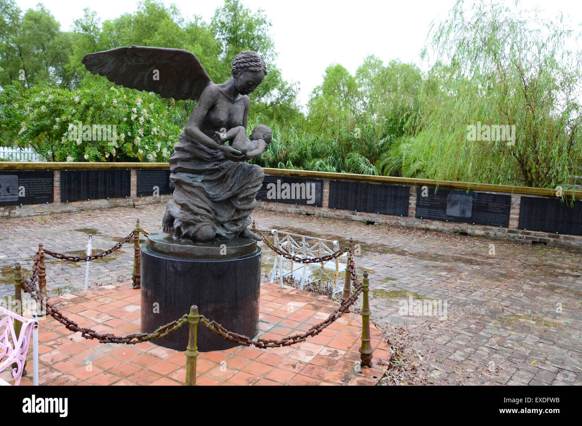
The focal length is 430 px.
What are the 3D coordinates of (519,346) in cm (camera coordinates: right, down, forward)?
(271, 158, 514)

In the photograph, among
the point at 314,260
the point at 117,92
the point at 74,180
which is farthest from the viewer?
the point at 117,92

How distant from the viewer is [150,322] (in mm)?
4609

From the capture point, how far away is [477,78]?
12.1 m

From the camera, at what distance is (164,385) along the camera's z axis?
3.70m

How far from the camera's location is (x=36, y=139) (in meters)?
17.6

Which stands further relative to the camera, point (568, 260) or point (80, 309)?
point (568, 260)

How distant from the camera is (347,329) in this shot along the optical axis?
5320mm

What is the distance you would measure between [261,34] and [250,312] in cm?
2385

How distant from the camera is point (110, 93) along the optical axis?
16.2 m

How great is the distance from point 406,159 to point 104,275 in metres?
11.6

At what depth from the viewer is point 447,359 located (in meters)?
4.70

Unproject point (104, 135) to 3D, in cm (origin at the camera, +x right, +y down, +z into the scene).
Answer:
(-694, -289, 1611)

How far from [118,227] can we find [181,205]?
762cm

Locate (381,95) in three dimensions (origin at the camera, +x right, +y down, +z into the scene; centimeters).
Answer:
(547, -713, 2628)

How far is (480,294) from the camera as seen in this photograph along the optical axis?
7199mm

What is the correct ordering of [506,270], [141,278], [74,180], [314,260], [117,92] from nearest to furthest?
[141,278], [314,260], [506,270], [74,180], [117,92]

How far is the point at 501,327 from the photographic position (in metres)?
5.75

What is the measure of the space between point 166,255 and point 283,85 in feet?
76.7

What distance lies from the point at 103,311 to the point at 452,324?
4502 mm

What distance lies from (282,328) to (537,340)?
10.4 feet

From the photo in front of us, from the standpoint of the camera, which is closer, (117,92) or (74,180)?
(74,180)
